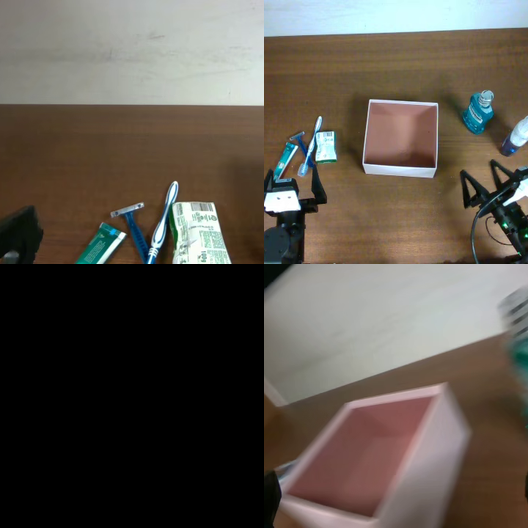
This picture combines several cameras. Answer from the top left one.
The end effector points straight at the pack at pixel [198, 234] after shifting 4.4 centimeters right and 13.5 centimeters down.
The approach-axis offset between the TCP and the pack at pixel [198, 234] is 10.7 centimeters.
